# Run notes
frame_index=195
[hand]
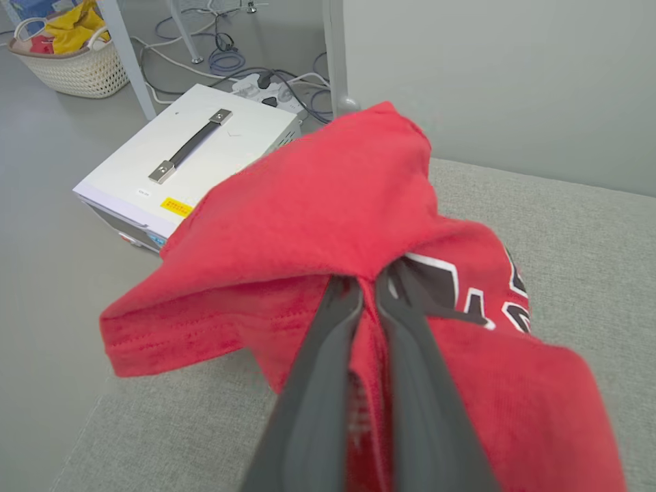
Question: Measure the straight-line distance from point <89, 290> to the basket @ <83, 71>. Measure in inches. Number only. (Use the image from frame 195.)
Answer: 25.2

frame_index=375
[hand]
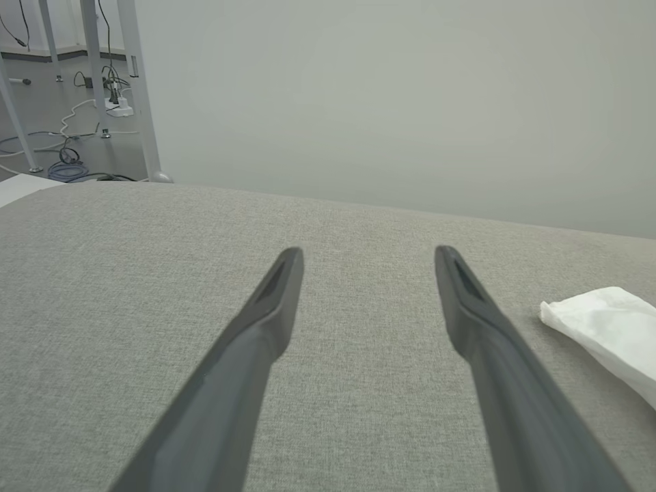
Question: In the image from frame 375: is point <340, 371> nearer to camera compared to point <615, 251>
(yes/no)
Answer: Yes.

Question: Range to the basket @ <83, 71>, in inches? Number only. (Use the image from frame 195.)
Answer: 36.5

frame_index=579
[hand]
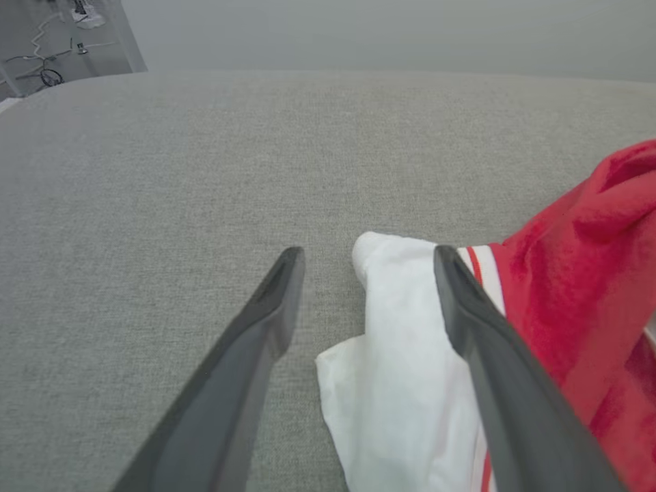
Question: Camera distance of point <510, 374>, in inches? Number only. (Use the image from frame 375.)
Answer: 2.5

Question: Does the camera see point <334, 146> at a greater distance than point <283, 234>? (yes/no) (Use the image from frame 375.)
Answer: Yes.

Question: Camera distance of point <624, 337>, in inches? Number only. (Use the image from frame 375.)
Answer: 9.5

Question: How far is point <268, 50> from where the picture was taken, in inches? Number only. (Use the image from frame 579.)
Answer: 22.8

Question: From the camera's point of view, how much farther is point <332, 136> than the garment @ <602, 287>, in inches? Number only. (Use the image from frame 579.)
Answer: 5.3

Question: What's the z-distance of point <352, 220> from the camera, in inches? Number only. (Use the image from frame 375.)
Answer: 15.1

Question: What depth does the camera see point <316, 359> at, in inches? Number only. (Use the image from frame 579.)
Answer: 6.5

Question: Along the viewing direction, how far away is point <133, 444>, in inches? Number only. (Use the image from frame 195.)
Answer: 8.5

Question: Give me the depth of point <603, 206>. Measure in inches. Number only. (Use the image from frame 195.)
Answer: 10.5

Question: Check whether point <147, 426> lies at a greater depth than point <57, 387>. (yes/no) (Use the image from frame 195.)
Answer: No.

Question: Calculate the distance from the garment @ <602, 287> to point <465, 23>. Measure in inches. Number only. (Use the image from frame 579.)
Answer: 22.2

